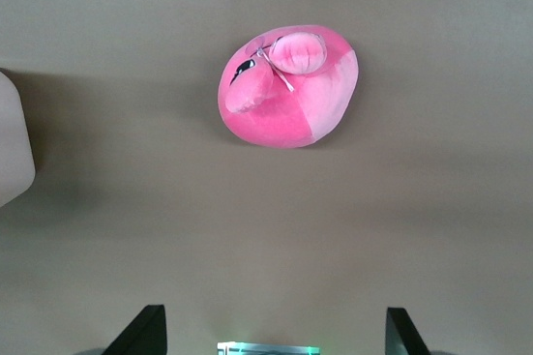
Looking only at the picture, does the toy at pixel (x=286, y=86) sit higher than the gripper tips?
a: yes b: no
a
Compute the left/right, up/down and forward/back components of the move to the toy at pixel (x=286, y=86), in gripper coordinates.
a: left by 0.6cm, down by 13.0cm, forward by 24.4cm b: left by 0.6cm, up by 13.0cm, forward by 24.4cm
b
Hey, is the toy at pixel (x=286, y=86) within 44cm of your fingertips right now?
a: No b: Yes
b
